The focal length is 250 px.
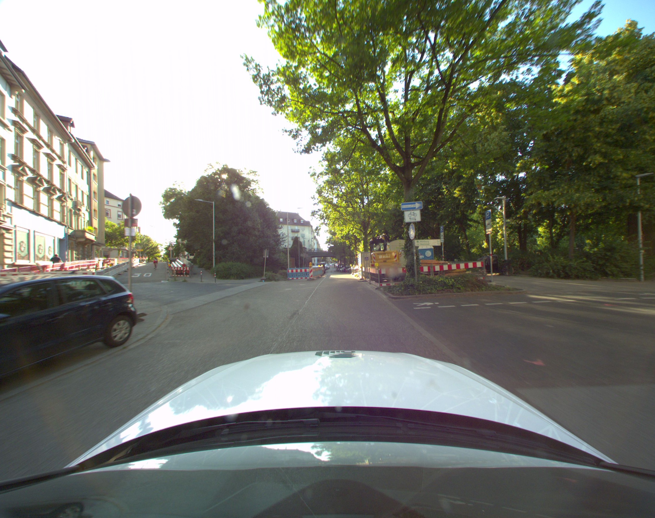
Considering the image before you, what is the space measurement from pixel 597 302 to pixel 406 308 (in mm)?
5103

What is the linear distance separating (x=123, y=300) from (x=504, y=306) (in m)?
9.23

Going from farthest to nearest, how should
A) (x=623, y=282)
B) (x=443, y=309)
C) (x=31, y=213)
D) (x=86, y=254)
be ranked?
(x=86, y=254) → (x=31, y=213) → (x=623, y=282) → (x=443, y=309)

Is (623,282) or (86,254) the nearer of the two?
(623,282)

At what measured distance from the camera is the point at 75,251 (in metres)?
31.6

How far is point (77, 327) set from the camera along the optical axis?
13.4 ft

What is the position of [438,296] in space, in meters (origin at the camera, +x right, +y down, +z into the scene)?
(3.77, 1.37, 8.67)

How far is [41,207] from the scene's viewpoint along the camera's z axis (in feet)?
75.2

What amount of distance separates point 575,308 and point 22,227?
112ft

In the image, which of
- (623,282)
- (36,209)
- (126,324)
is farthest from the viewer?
(36,209)

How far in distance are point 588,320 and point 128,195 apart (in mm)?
11485

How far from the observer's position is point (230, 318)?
22.3 feet

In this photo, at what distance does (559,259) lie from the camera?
12.8 metres

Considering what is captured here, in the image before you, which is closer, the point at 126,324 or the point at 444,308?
the point at 126,324

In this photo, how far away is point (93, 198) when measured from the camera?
41.0 metres

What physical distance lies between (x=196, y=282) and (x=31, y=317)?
1707cm

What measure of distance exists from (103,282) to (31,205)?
91.5 ft

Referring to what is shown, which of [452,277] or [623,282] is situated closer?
[452,277]

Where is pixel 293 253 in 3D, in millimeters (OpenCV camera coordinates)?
(-8553, -891, 53529)

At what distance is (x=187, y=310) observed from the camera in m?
8.38

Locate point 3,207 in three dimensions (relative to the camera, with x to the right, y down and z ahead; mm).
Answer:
(-23777, -3614, 17762)

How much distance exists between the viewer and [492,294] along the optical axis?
8.51 meters

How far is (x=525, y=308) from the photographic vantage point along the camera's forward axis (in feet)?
21.4
